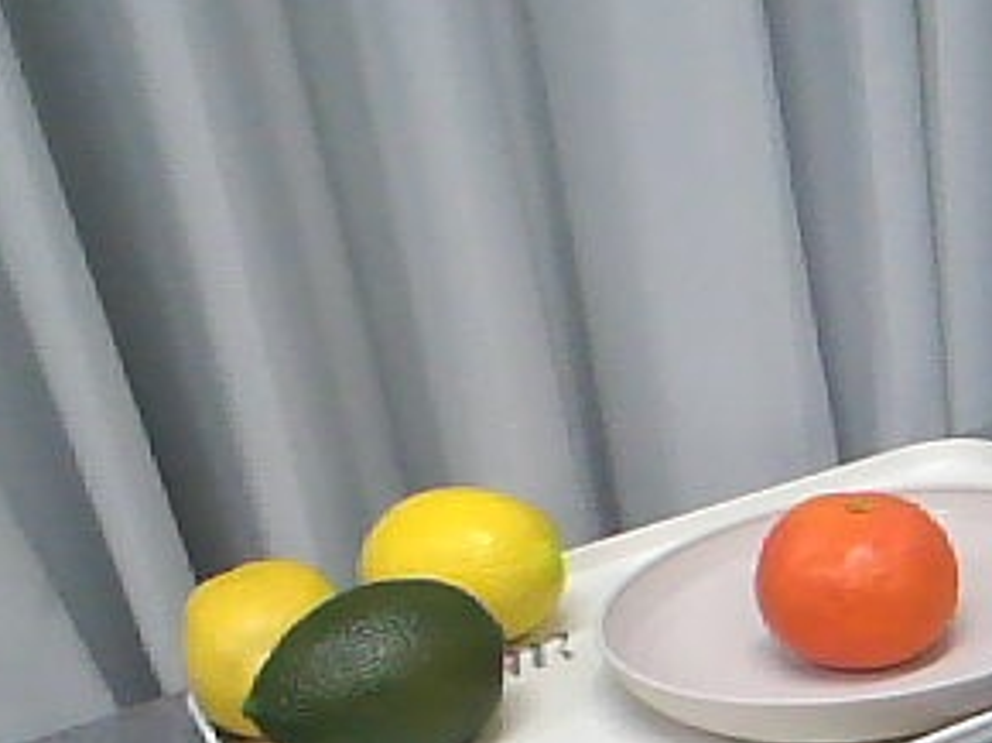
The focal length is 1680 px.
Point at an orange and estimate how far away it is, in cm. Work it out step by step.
Location: (853, 583)
Edges: (754, 582), (956, 582)
Size in the image = 956 - 754 = 202 px
Real size ≈ 6.9 cm
Distance from the camera = focal length * real size / size in the image = 1680 * 6.9 / 202 = 57.4 cm
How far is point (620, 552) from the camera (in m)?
0.728
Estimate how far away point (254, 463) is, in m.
0.689
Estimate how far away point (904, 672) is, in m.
0.585
